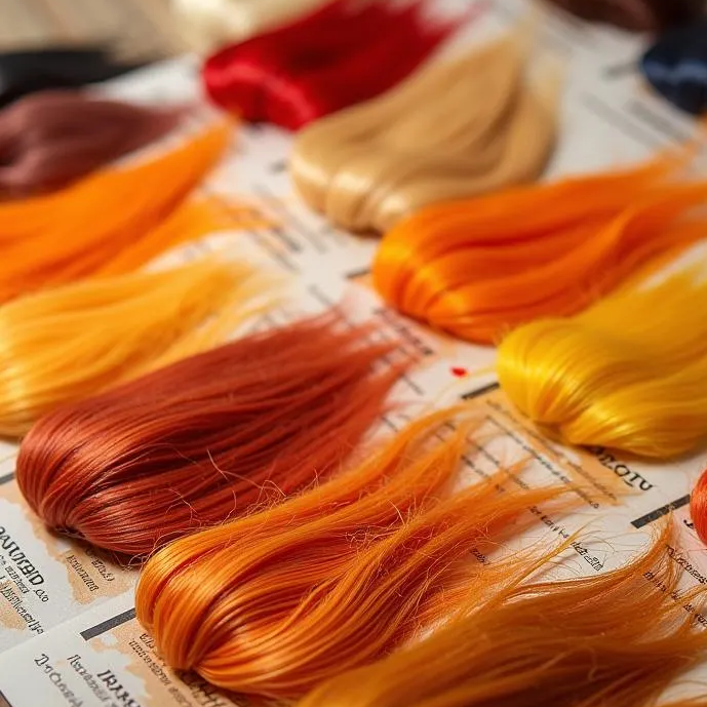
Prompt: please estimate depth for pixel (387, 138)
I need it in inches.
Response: around 17.7 inches

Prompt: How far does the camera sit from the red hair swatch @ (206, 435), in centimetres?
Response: around 37.6 centimetres

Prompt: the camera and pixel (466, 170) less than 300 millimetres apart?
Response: no

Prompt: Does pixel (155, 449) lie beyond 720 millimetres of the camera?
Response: no

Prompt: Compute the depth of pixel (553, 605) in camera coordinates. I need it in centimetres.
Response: around 34.9 centimetres

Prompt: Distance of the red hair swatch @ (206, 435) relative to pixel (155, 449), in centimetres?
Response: around 1.1 centimetres

